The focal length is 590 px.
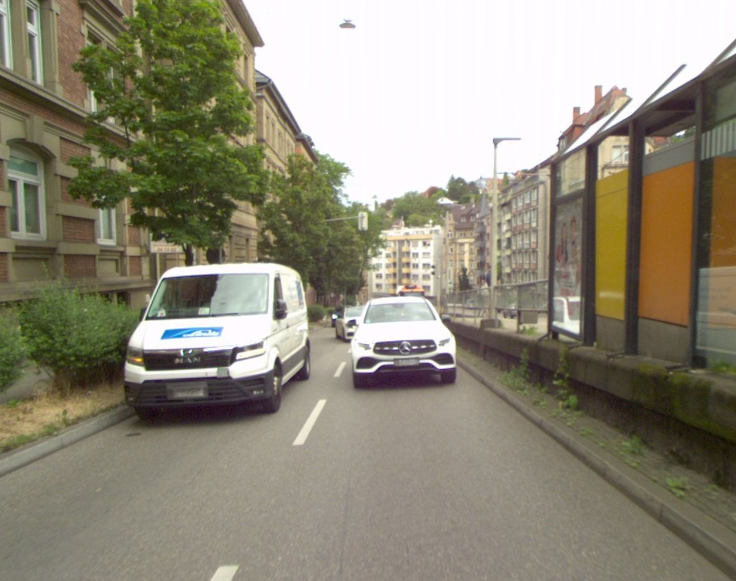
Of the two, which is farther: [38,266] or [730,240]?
[38,266]

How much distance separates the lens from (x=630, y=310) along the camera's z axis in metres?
5.52

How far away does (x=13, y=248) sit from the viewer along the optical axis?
41.8ft

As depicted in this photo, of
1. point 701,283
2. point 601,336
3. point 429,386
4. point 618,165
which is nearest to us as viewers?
point 701,283

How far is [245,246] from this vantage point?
3300 centimetres

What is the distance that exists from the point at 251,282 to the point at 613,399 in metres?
5.77

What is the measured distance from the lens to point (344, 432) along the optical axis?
7.57 metres

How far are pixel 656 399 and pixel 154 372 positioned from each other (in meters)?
5.92

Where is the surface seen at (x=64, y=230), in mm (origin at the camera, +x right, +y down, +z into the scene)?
(-7141, -1414, 14718)

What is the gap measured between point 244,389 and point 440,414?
2766 millimetres

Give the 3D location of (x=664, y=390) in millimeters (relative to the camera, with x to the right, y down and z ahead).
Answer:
(2387, 798, 4456)

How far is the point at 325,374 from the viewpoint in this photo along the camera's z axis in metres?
13.9

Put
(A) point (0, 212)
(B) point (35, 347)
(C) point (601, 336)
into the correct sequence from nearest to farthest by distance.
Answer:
(C) point (601, 336)
(B) point (35, 347)
(A) point (0, 212)

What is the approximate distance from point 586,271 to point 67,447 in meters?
6.46

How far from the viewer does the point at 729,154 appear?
3951 mm

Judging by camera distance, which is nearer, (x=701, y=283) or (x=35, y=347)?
(x=701, y=283)

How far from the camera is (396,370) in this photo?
10.9 metres

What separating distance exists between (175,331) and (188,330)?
181 mm

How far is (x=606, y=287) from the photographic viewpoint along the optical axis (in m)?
6.30

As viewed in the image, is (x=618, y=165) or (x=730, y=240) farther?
(x=618, y=165)

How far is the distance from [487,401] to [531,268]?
71816 millimetres

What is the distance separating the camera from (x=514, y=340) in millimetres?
10377

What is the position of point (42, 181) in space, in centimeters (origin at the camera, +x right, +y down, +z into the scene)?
(-736, -247, 1421)
